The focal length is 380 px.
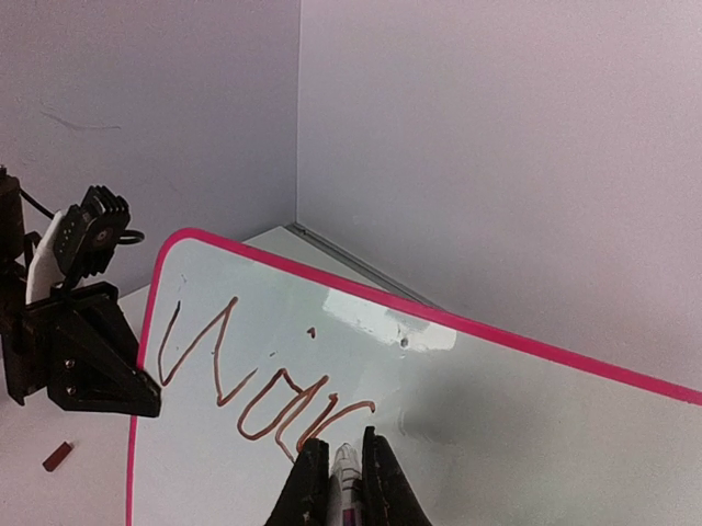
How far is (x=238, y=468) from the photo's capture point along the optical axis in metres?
0.175

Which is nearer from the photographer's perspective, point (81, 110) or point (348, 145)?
point (81, 110)

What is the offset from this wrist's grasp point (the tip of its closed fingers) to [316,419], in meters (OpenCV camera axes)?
(-0.015, 0.020, 0.070)

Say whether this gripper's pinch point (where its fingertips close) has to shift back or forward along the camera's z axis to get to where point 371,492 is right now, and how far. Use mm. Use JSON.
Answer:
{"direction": "back", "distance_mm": 26}

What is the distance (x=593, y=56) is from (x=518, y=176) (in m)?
0.173

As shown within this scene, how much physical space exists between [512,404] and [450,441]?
0.030 m

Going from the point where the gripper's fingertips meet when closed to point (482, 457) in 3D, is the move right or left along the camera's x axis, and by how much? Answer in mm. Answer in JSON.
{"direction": "right", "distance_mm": 56}

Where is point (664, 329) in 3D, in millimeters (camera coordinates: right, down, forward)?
(381, 77, 332)

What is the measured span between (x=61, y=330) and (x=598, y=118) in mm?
500

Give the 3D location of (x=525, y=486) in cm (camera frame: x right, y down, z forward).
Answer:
(7.8, 9.4, 12.9)

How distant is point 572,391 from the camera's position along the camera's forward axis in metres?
0.128

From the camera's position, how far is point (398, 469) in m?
0.076

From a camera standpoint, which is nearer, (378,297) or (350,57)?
(378,297)

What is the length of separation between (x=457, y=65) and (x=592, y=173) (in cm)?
20.8

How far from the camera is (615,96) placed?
0.294m

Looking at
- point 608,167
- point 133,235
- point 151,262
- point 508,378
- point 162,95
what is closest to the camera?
point 508,378

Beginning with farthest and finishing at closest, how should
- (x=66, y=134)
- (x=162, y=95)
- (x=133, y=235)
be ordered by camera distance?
1. (x=162, y=95)
2. (x=66, y=134)
3. (x=133, y=235)

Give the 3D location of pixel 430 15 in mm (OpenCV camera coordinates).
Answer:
(111, -317, 403)

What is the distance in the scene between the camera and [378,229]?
621 millimetres

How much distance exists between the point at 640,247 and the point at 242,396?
1.379 ft

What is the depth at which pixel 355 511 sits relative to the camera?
68 mm

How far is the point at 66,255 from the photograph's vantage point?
0.598ft

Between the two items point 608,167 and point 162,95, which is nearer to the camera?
point 608,167

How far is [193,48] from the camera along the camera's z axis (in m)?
0.455

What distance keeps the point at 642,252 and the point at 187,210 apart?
64.3 centimetres

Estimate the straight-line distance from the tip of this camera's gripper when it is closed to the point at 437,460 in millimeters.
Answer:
71

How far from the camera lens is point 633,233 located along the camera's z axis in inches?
13.14
